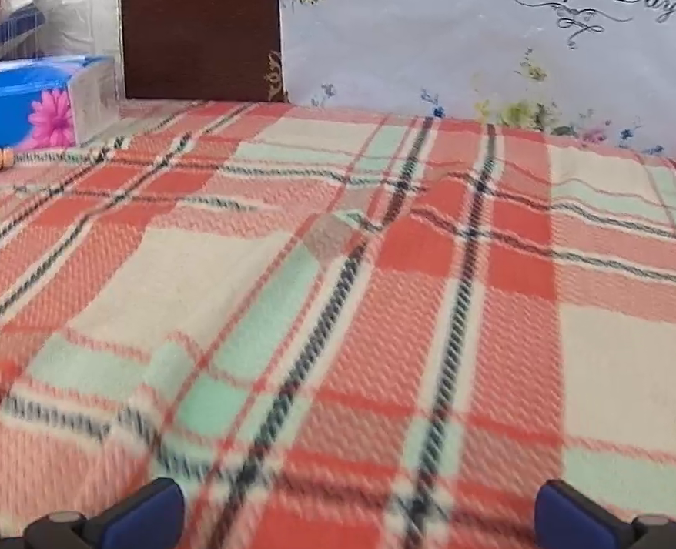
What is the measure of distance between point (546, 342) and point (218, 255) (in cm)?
14.0

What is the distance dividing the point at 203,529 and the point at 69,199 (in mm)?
232

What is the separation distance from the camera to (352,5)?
1.419 feet

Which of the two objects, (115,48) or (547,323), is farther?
(115,48)

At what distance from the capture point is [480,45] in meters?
0.425

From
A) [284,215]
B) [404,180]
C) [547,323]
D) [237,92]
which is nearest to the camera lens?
[547,323]

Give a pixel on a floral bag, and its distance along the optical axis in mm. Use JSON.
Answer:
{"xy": [550, 11], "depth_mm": 394}

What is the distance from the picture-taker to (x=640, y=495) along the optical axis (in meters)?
0.141

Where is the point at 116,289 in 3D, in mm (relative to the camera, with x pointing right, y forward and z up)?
(-91, 224, -5)

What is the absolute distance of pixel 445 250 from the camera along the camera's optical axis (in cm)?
25.2

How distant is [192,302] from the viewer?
21.6 centimetres

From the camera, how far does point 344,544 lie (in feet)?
0.430

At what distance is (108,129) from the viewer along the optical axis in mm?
425

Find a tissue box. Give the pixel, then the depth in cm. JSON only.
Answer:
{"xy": [18, 110], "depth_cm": 35.3}

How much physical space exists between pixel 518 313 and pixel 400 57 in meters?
0.301

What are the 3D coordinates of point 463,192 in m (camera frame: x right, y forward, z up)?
(0.064, 0.290, 0.043)

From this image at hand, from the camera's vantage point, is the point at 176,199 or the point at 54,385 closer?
the point at 54,385

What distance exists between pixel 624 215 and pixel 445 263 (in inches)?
5.12

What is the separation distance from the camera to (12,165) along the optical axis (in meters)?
0.356
